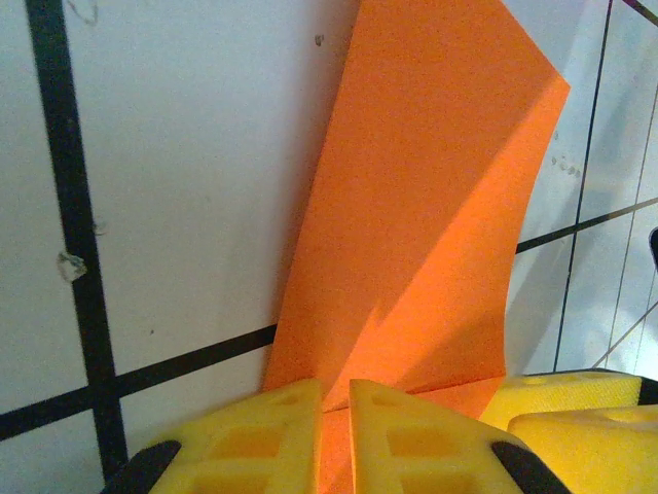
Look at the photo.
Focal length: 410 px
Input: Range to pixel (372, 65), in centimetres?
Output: approx. 8.4 centimetres
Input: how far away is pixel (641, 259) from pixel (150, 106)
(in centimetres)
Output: approx. 34.5 centimetres
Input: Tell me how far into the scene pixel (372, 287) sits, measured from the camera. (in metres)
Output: approx. 0.097 metres
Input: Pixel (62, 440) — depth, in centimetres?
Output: approx. 6.1 centimetres
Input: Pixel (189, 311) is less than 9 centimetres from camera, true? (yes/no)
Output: yes
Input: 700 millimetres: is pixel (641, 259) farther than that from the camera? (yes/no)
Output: no
